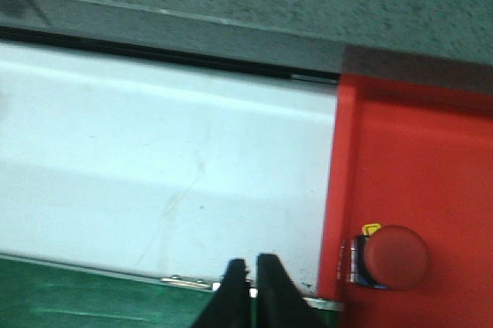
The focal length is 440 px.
the red button @ 396,259 measured width (cm): 3.6
the red tray @ 434,161 vs the red button @ 396,259 closest: red button
